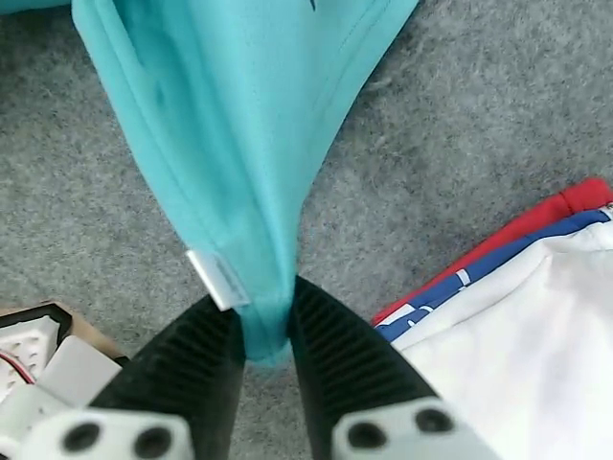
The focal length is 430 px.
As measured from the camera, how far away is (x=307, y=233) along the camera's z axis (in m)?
0.258

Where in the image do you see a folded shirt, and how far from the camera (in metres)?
(536, 375), 0.242 metres

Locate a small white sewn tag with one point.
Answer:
[218, 280]

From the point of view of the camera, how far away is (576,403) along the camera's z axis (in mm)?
244

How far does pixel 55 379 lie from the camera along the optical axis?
20.7 centimetres

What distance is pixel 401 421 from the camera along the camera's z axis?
3.01 inches

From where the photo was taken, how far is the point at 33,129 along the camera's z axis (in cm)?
22.3

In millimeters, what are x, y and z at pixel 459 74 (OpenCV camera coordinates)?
(86, -82, 238)

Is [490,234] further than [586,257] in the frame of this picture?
Yes

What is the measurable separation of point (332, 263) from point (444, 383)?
0.092 meters

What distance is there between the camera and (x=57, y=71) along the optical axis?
0.708ft

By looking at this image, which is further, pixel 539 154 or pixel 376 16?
pixel 539 154

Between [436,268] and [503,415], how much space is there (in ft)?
0.293

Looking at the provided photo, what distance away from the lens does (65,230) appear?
0.242 metres

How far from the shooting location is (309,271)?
0.268 m

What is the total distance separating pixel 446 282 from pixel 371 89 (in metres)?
0.123

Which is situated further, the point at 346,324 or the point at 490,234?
the point at 490,234

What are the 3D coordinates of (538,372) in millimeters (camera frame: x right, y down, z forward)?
(132, 82, 242)

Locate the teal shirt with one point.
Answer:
(240, 115)

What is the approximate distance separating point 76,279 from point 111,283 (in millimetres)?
19
